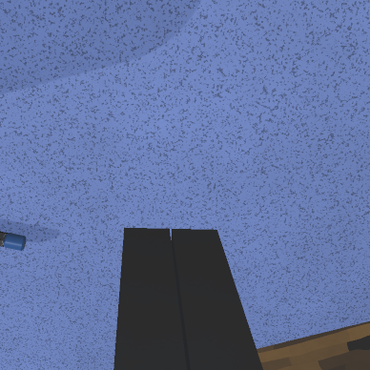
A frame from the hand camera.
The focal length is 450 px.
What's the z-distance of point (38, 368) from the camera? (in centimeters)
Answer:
32.1 cm
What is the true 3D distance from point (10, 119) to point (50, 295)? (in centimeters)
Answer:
12.2 cm
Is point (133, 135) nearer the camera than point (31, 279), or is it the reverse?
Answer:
point (133, 135)
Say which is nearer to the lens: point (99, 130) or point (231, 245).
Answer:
point (99, 130)
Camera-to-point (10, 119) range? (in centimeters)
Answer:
22.3 cm
